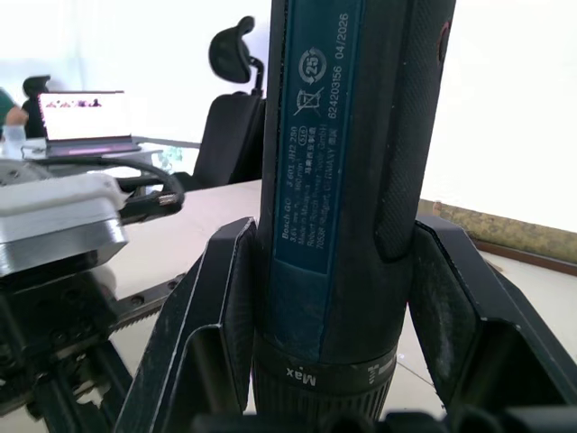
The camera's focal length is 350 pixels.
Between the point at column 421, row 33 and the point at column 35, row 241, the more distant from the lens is the point at column 35, row 241.
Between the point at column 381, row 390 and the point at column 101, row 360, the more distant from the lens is the point at column 101, row 360.
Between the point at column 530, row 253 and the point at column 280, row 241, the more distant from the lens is the point at column 530, row 253.
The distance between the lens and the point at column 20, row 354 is 5 inches.
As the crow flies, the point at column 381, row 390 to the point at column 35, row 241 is 4 inches.
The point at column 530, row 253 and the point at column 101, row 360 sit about 22 inches from each other.
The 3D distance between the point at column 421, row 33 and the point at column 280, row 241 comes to 2 inches.
